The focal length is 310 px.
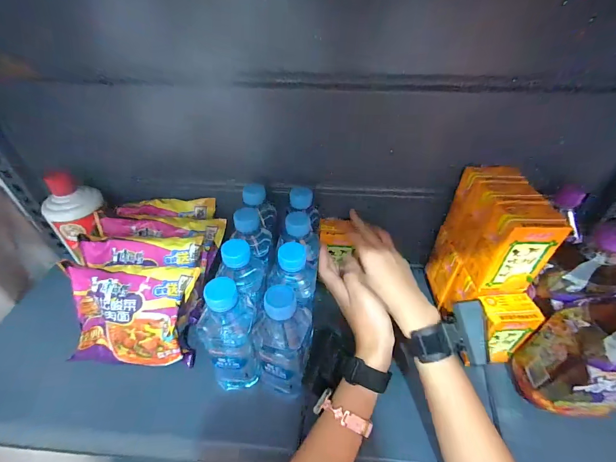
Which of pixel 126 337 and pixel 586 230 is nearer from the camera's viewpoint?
pixel 126 337

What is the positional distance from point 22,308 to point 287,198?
18.09 inches

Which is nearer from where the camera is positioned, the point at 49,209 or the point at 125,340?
the point at 125,340

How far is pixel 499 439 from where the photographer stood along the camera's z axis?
1.030 ft

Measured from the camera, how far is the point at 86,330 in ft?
1.312

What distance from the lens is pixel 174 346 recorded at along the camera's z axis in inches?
15.73

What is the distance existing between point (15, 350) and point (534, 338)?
72.1cm

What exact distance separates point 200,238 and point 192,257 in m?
0.028

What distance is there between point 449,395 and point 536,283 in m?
0.186

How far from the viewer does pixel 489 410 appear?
32.5cm

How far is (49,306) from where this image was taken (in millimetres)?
503

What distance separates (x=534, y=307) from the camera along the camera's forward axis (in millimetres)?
375

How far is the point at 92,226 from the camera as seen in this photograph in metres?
0.464

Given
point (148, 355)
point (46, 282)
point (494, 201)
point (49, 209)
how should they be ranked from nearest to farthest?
point (494, 201)
point (148, 355)
point (49, 209)
point (46, 282)

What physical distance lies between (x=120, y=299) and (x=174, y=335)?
3.17 inches

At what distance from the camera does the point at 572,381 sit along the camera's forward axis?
1.089ft

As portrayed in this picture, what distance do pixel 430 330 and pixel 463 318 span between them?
43mm

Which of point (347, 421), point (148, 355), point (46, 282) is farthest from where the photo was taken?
point (46, 282)

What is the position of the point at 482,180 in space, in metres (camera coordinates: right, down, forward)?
(0.223, -0.064, 0.392)

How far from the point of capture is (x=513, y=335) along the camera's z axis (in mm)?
393

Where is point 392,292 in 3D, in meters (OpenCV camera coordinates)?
(0.102, 0.074, 0.371)

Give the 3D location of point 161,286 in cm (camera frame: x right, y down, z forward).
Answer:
(-19.1, 7.3, 40.0)

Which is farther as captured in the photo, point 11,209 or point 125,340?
point 11,209
